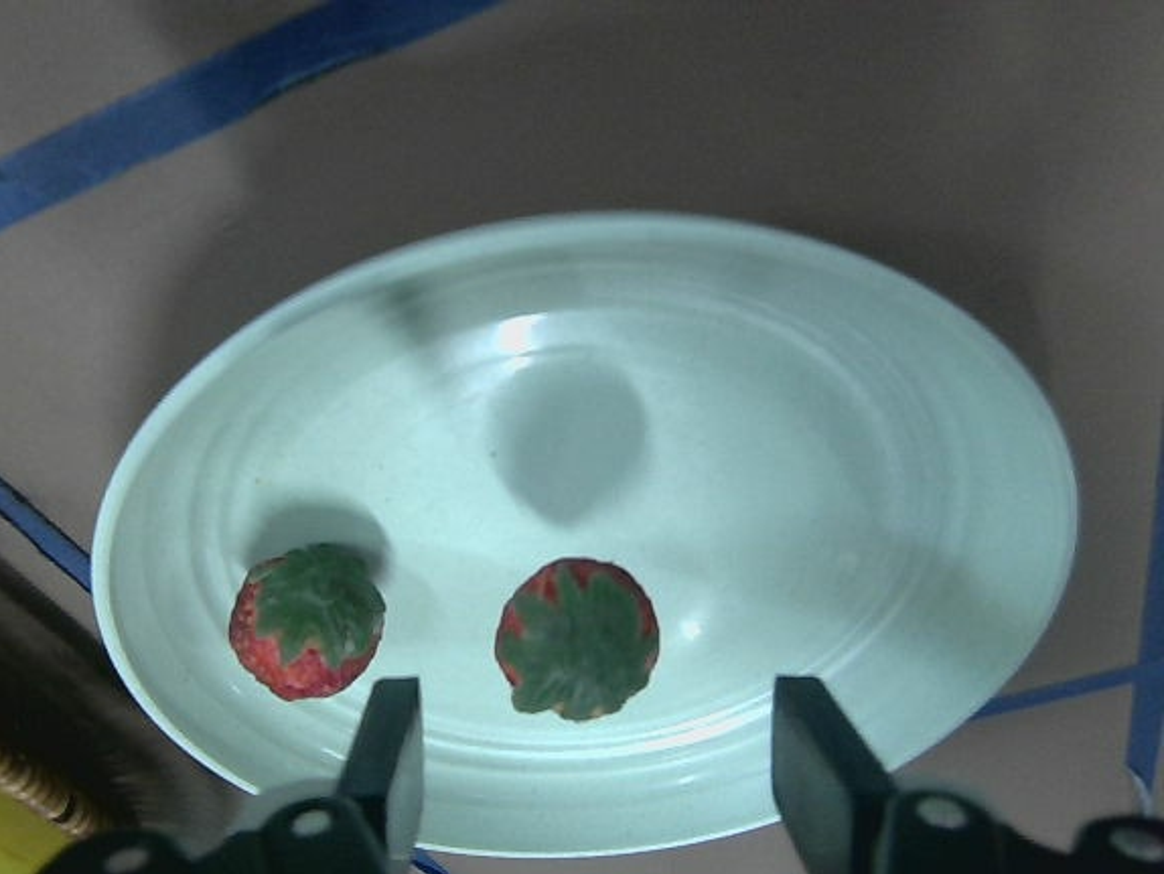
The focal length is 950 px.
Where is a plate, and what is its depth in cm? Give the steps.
Position in the image: (733, 410)
Opposite edges: (96, 534), (1073, 534)
Size in the image = 1073 - 96 = 977 px
Real size ≈ 18.4 cm
Distance = focal length · real size / size in the image = 950 · 18.4 / 977 = 17.9 cm
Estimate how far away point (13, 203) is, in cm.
15.3
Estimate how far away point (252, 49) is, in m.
0.138
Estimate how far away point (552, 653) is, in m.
0.182
